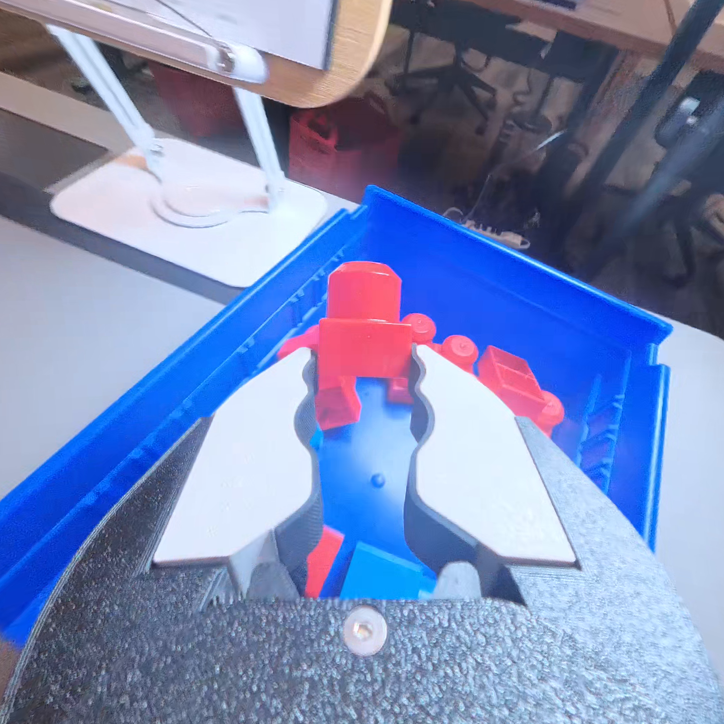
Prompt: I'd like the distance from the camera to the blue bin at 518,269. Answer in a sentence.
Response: Relative to the camera, the blue bin at 518,269 sits at a depth of 24.2 cm.

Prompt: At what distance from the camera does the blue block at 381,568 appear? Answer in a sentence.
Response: From the lens, the blue block at 381,568 is about 18.6 cm away.

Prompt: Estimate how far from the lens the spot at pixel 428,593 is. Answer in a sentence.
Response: In this image, the depth of the spot at pixel 428,593 is roughly 18.7 cm.

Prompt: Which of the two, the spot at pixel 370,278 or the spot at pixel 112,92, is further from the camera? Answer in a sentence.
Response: Of the pair the spot at pixel 370,278 and the spot at pixel 112,92, the one farther out is the spot at pixel 112,92.

